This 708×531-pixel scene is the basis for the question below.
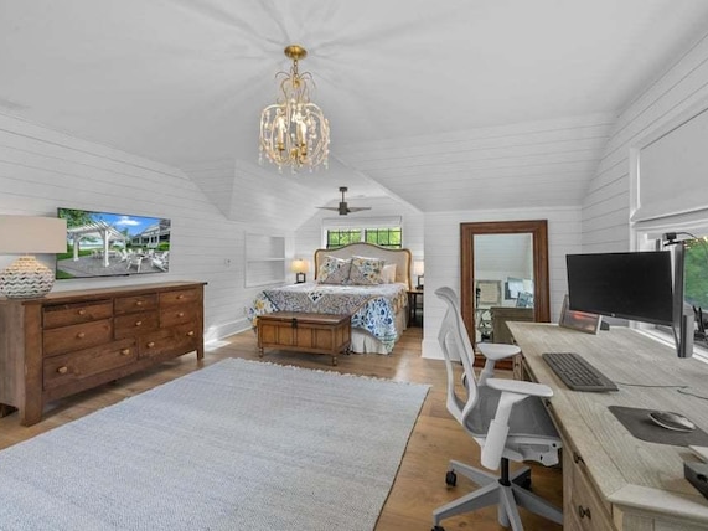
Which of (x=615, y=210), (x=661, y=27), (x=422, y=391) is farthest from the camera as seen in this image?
(x=422, y=391)

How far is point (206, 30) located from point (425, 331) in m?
3.37

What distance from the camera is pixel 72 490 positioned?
1.73 meters

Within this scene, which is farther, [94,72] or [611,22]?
[94,72]

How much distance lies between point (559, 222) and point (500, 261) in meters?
0.70

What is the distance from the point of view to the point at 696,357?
1.55m

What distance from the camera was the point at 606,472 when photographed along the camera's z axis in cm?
74

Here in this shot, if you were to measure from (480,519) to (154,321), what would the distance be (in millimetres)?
3189

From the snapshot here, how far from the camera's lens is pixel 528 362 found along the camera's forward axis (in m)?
1.54

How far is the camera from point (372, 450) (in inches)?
80.0

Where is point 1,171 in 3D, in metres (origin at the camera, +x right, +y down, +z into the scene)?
(-2.67, -0.71, 2.58)

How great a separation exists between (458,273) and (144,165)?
145 inches

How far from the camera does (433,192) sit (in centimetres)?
347

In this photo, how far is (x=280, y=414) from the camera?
249 centimetres

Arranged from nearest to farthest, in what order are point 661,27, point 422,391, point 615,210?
point 661,27 < point 615,210 < point 422,391

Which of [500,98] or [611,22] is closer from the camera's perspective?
[611,22]

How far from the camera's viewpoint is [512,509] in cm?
139

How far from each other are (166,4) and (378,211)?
4.81 meters

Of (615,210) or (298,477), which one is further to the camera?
(615,210)

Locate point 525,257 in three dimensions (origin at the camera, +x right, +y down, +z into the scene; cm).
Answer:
(186, -9, 350)

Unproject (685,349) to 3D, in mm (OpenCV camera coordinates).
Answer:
(1275, 322, 1225)

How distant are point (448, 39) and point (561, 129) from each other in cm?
141

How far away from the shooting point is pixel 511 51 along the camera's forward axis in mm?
1742
